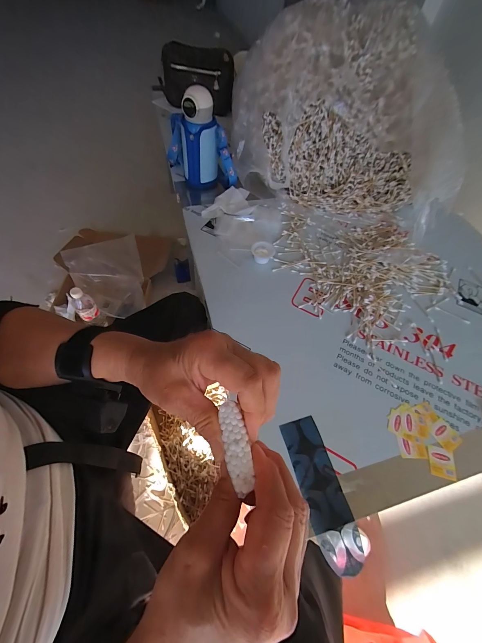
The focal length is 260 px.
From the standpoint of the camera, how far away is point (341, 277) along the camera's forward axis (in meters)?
0.584

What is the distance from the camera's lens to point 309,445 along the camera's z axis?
0.411m

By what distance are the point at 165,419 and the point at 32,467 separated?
23.48 inches

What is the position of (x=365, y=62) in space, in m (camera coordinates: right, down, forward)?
(0.280, -0.583, 0.592)

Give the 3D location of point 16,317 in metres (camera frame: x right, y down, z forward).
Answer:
(-0.217, -0.003, 0.244)

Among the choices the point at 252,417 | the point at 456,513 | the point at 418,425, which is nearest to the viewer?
the point at 252,417

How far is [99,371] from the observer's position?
22.9 cm

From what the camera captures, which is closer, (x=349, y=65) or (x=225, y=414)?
(x=225, y=414)

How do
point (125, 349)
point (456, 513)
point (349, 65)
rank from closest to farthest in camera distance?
point (125, 349) → point (349, 65) → point (456, 513)

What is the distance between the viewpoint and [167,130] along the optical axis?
99.3cm

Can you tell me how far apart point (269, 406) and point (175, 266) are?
956 mm

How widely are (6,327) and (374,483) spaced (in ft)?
1.650

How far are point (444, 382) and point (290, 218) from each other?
0.494 meters

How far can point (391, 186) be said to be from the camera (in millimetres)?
697

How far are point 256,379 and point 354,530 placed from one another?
0.341 metres

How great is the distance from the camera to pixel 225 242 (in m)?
0.623

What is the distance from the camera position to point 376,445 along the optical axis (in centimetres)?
42.0

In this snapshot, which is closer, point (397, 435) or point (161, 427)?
point (397, 435)

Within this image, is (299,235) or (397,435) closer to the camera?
(397,435)

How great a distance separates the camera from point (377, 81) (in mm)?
613

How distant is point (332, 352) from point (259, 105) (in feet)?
2.100

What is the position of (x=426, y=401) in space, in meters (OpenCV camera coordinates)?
(0.326, 0.142, 0.464)

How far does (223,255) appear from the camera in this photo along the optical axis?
598mm
